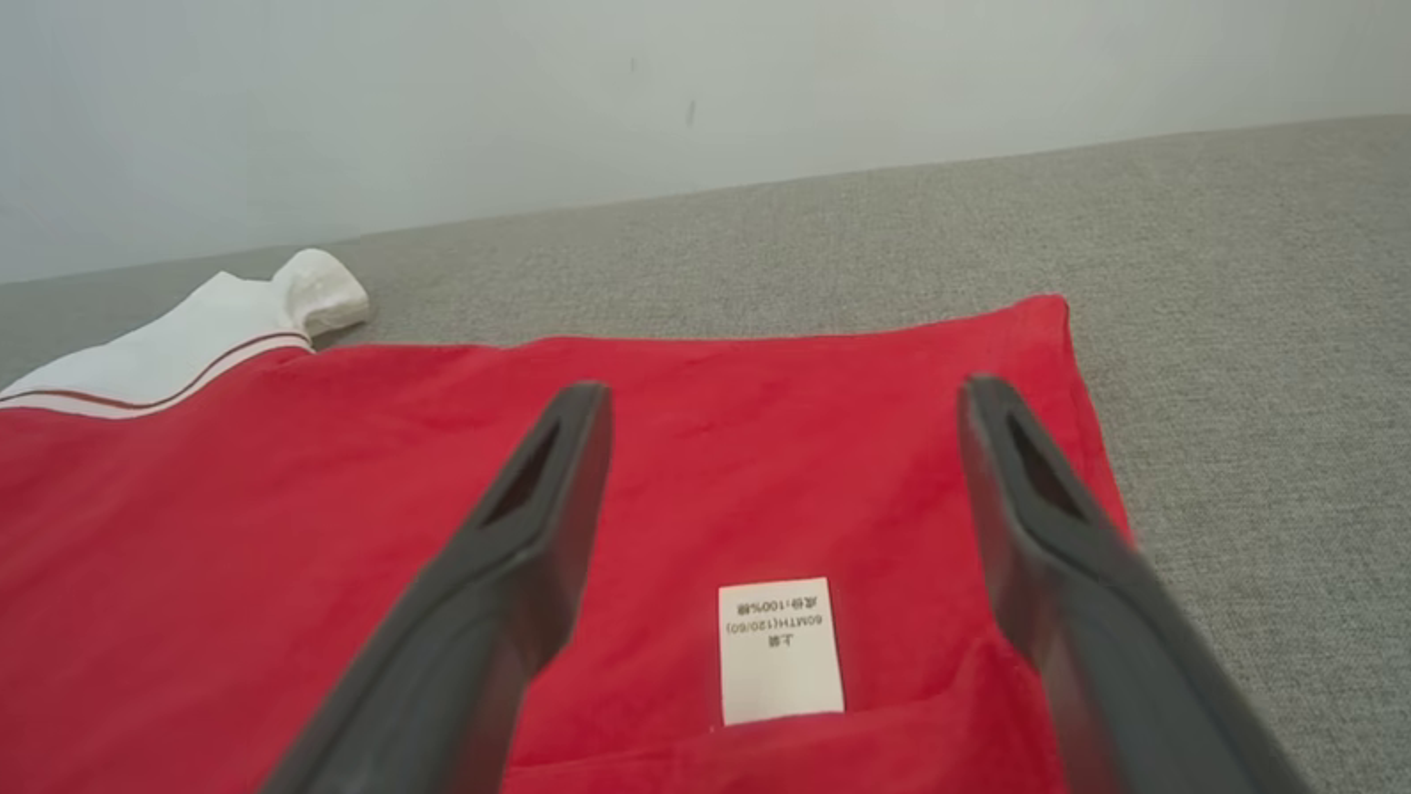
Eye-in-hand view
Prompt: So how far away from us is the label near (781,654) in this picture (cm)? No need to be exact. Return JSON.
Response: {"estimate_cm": 19}

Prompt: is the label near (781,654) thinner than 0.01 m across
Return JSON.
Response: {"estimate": false}

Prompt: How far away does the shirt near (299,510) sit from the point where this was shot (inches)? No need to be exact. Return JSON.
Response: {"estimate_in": 10}

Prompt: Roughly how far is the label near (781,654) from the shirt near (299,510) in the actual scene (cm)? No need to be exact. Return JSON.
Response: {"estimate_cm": 16}

